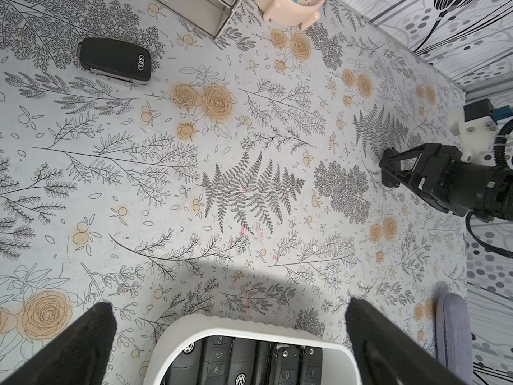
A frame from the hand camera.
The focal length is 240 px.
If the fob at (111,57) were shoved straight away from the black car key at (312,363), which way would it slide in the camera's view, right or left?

Left.

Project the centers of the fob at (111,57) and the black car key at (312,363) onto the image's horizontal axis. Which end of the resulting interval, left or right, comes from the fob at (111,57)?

Left.

